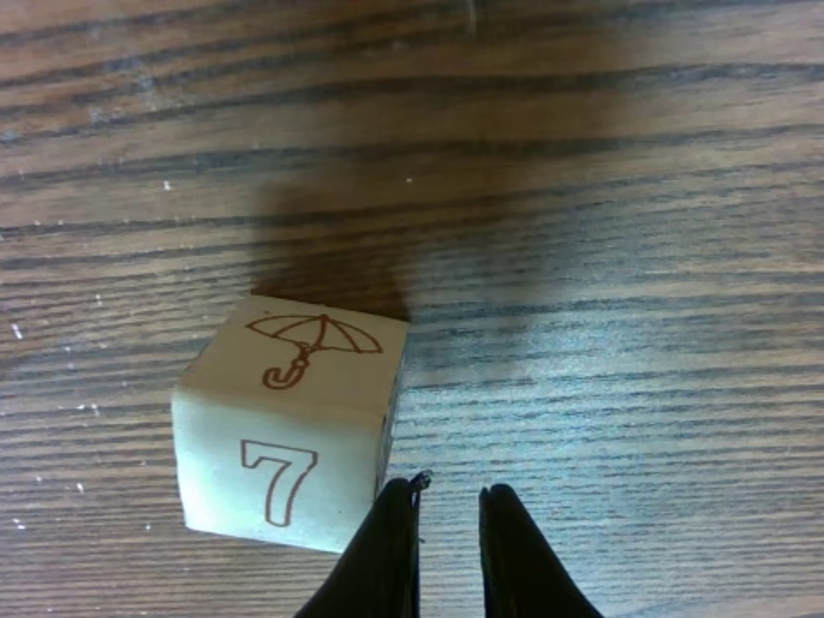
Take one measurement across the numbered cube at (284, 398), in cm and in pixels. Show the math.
Real span ~ 4.0 cm
Opposite edges: (262, 539), (300, 302)
Span in the image = sqrt((300 - 262)**2 + (539 - 302)**2) = 240 px
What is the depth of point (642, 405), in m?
0.112
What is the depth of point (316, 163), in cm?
9.1
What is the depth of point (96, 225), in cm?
9.8
